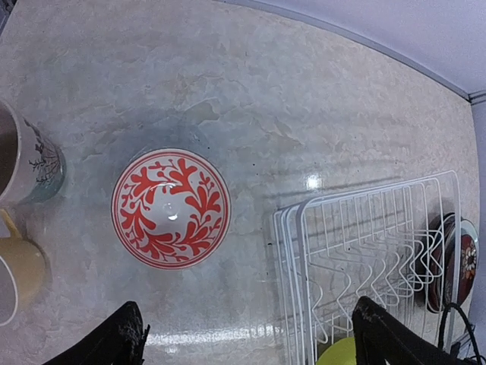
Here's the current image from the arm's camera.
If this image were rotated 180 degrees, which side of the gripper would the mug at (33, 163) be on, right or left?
Right.
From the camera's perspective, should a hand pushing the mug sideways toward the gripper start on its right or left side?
Left.
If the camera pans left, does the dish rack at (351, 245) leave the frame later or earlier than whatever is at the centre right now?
Earlier.
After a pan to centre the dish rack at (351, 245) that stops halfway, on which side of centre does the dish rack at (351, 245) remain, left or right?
Right.
